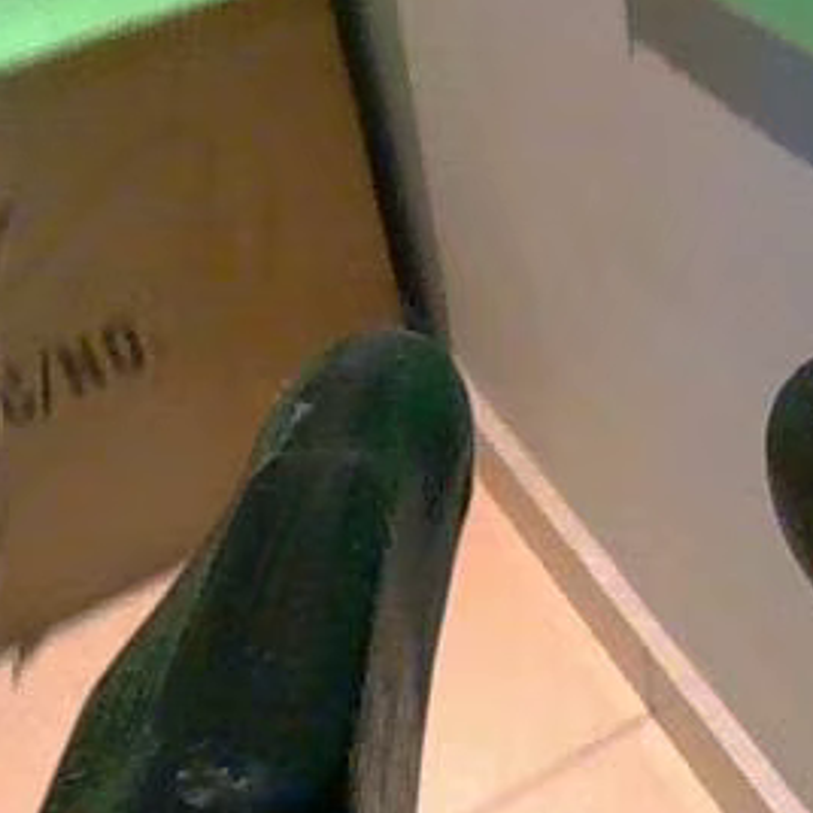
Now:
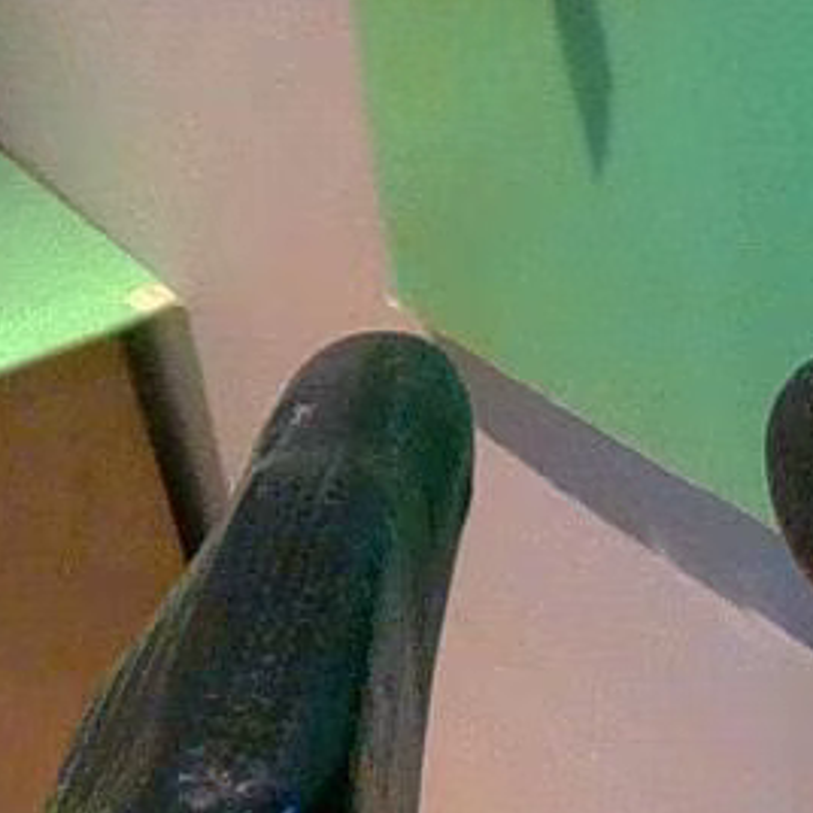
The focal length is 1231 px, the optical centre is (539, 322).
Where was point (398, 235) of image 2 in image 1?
out of view
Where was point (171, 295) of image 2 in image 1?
out of view
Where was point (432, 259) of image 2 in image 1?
out of view
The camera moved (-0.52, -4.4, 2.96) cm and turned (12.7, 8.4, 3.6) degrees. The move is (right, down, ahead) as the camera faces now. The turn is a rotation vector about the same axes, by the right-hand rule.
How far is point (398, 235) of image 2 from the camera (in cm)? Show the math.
In image 1: out of view, so can't triangulate
Depth by eye ≈ 44.7 cm
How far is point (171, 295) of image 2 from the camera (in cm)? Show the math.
In image 1: out of view, so can't triangulate
Depth by eye ≈ 75.3 cm
